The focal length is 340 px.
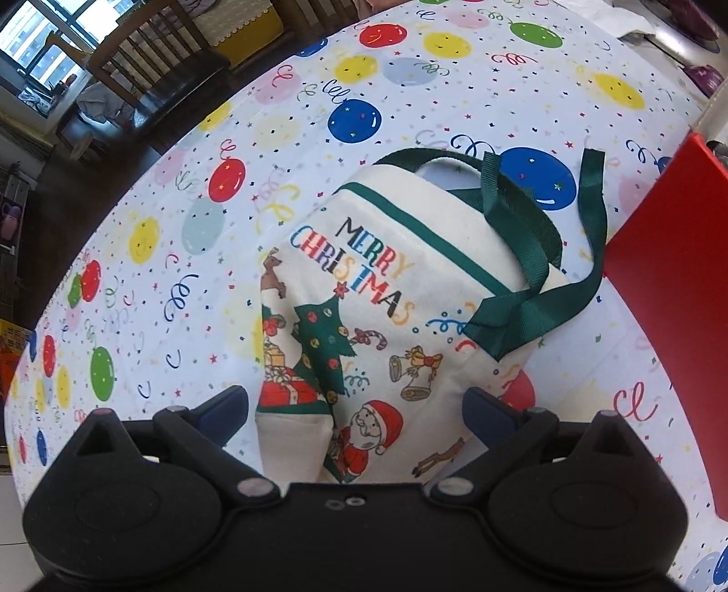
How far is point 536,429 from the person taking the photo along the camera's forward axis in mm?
82

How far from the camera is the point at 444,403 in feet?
0.445

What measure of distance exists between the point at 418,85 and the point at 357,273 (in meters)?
0.160

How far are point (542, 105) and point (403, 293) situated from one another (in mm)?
171

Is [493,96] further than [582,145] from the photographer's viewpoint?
Yes

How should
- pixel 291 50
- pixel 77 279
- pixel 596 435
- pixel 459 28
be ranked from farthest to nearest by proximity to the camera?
pixel 291 50 > pixel 77 279 > pixel 459 28 > pixel 596 435

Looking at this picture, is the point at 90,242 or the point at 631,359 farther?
the point at 90,242

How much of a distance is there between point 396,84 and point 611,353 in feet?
0.735

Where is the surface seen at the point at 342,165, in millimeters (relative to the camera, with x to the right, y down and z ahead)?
(-9, -92, 202)

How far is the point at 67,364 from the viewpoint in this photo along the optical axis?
250 millimetres

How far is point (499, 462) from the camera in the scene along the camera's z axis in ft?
0.226

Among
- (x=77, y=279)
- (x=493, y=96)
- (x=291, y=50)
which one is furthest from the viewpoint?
(x=291, y=50)

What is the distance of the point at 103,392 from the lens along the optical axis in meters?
0.222

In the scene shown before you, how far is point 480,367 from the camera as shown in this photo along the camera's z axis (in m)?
0.135

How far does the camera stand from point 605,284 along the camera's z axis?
142mm

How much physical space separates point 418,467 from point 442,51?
0.287 m

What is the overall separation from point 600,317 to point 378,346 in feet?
0.376

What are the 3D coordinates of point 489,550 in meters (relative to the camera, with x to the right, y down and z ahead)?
(0.022, 0.040, 0.043)

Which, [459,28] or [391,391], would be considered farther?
[459,28]

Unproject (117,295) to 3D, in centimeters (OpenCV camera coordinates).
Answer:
(-20.7, -1.3, 24.0)

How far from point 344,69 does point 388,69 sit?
1.52 inches

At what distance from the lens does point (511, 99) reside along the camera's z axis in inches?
7.14

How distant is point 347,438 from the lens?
146 mm
